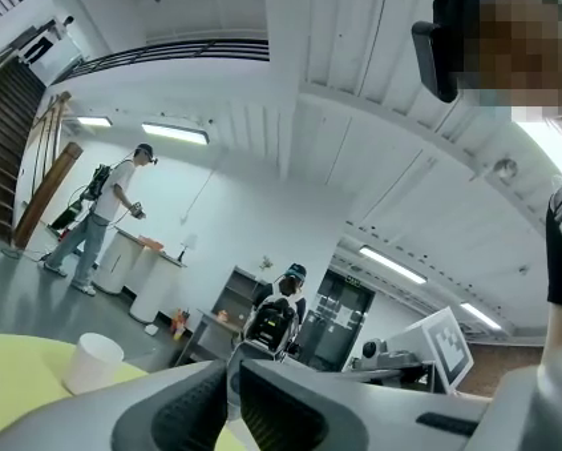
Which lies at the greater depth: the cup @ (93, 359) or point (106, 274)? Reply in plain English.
The more distant is point (106, 274).
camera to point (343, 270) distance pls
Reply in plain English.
13.0 feet.
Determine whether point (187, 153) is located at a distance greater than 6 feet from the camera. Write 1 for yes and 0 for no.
1
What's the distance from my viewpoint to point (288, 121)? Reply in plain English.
I'd say 6.4 feet.
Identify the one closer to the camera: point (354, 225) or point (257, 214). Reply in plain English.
The closer one is point (257, 214).
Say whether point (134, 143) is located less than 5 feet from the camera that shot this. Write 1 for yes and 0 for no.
0
